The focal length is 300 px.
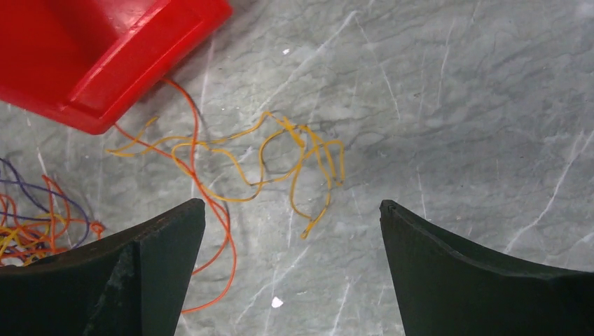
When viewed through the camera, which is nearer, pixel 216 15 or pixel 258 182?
pixel 216 15

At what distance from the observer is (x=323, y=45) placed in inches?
7.28

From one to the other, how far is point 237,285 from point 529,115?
0.746 ft

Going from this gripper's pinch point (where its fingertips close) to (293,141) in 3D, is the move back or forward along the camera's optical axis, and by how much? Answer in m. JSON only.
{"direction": "forward", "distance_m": 0.052}

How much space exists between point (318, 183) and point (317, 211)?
0.02 m

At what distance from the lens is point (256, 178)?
212 mm

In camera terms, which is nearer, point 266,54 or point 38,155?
point 266,54

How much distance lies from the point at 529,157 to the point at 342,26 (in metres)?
0.14

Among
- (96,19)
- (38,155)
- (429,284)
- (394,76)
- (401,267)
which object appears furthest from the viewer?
(38,155)

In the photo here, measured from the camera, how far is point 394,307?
21.7 centimetres

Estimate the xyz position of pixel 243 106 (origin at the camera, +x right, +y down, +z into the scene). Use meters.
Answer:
(-0.039, -0.040, 0.202)

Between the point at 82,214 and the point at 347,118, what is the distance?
0.23 meters

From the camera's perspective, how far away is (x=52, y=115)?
0.17 metres

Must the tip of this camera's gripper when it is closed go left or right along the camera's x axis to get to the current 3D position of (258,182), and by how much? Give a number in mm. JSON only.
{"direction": "left", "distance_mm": 25}

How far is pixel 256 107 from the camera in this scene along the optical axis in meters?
0.20

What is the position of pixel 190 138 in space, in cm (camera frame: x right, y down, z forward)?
(-7.9, -2.0, 21.4)

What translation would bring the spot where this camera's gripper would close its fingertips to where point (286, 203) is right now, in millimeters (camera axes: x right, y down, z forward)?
(-5, 7, 63)

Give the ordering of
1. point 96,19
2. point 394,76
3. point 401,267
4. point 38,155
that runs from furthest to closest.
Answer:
1. point 38,155
2. point 96,19
3. point 394,76
4. point 401,267

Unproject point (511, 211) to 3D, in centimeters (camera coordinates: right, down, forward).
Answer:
(13.1, 2.8, 18.8)

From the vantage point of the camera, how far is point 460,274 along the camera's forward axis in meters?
0.07

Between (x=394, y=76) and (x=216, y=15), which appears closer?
(x=216, y=15)

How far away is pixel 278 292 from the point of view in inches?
9.07

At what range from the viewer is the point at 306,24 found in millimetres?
184

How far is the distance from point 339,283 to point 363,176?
0.08 meters

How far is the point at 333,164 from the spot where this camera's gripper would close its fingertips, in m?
0.06

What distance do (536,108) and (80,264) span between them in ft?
0.72

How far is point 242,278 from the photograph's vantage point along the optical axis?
0.23 meters
